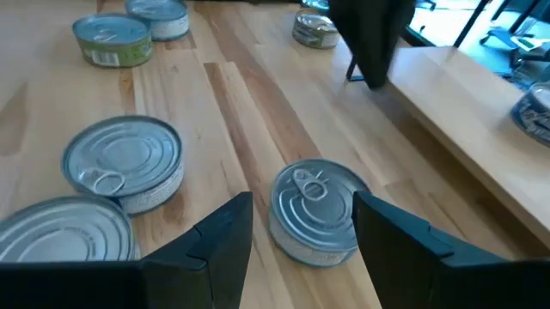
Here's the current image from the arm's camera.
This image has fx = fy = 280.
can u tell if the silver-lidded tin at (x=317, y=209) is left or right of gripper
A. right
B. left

A

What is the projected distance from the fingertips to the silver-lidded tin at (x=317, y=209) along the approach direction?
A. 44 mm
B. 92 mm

B

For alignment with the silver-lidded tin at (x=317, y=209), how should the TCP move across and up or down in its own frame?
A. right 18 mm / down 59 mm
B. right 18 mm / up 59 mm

A

